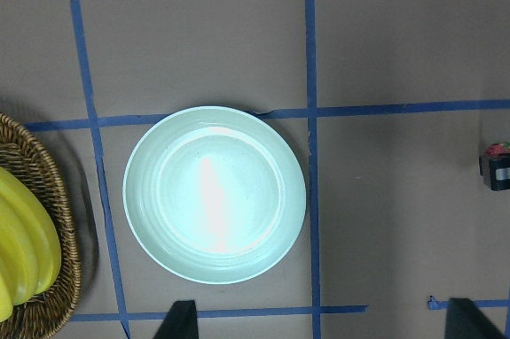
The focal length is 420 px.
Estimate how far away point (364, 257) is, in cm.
49.3
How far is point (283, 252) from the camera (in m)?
0.466
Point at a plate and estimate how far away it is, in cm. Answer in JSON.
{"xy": [214, 188], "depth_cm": 46.3}
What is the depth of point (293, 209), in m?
0.460
